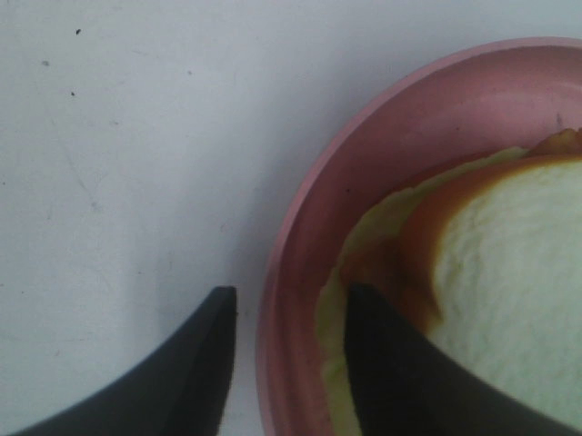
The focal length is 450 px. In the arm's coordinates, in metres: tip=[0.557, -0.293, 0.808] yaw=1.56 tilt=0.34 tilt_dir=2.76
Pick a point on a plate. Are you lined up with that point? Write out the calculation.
Plate: at (299, 227)
Going straight down, the gripper lands at: (278, 291)
Offset right in the picture ≈ 0.008 m
Offset up in the picture ≈ 0.020 m
Picture right, in the arm's axes = (cos(yaw), sin(yaw)) = (cos(1.56), sin(1.56)) = (0.011, 1.000)
Picture up, in the arm's axes = (-sin(yaw), cos(yaw)) = (-1.000, 0.011)
Move = offset right × picture right + offset up × picture up = 0.008 × (0.011, 1.000) + 0.020 × (-1.000, 0.011) = (-0.020, 0.008) m
Goal = tip + move = (0.557, -0.293) + (-0.020, 0.008) = (0.537, -0.285) m
Length of the move = √((-0.020)² + 0.008²) = 0.022 m
Lined up (within 0.02 m)? 0.022 ≥ 0.02, so no
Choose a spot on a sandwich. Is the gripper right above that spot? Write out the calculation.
Sandwich: at (509, 272)
Going straight down, the gripper lands at: (278, 291)
Offset right in the picture ≈ 0.066 m
Offset up in the picture ≈ 0.010 m
Picture right, in the arm's axes = (cos(yaw), sin(yaw)) = (cos(1.56), sin(1.56)) = (0.011, 1.000)
Picture up, in the arm's axes = (-sin(yaw), cos(yaw)) = (-1.000, 0.011)
Move = offset right × picture right + offset up × picture up = 0.066 × (0.011, 1.000) + 0.010 × (-1.000, 0.011) = (-0.009, 0.066) m
Goal = tip + move = (0.557, -0.293) + (-0.009, 0.066) = (0.548, -0.227) m
Length of the move = √((-0.009)² + 0.066²) = 0.067 m
Lined up (within 0.02 m)? 0.067 ≥ 0.02, so no
